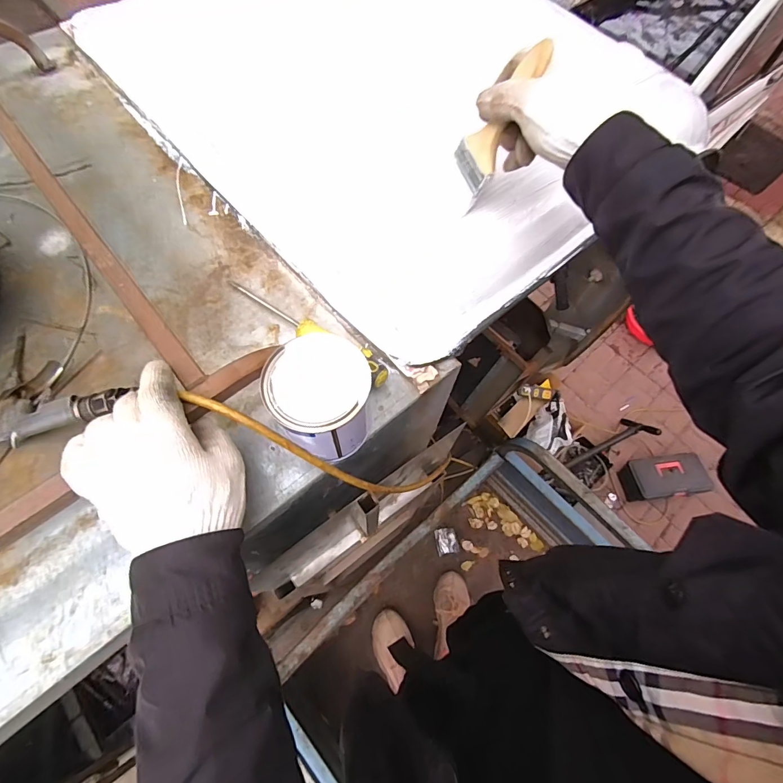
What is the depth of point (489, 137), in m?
0.398
